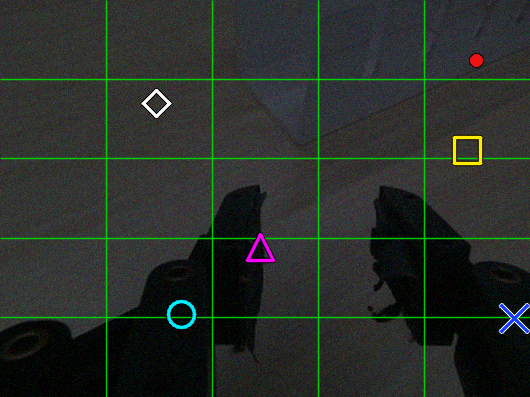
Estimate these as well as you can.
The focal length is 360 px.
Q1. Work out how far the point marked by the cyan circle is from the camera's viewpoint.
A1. 6.2cm

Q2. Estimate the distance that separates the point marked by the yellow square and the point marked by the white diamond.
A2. 17.3cm

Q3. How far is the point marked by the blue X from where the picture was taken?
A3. 5.6cm

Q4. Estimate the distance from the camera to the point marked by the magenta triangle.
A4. 9.2cm

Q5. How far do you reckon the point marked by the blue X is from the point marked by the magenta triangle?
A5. 5.6cm

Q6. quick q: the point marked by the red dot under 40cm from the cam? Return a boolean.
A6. true

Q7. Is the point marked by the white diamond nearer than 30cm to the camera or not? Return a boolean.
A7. true

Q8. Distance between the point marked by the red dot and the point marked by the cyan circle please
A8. 24.0cm

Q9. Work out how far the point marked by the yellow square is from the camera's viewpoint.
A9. 18.8cm

